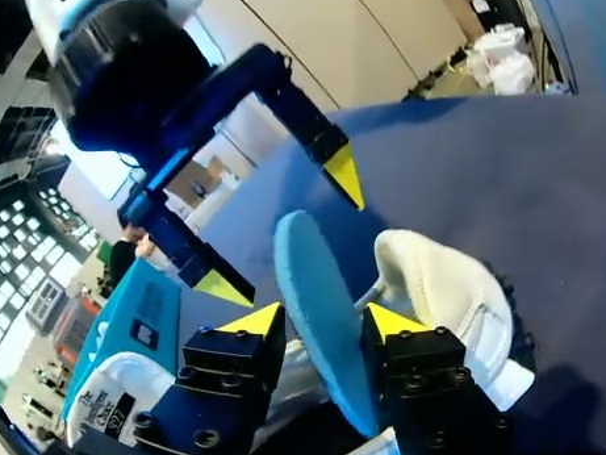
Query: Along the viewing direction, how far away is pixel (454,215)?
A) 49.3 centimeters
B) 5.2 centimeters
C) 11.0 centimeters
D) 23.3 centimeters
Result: D
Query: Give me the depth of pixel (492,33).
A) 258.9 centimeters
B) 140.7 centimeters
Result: B
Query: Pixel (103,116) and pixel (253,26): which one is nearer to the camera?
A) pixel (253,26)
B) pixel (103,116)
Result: B
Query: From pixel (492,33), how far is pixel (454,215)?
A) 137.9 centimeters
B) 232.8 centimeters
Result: B
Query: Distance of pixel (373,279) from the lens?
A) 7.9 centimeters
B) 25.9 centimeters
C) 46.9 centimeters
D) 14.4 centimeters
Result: B
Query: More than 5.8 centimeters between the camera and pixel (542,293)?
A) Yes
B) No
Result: A
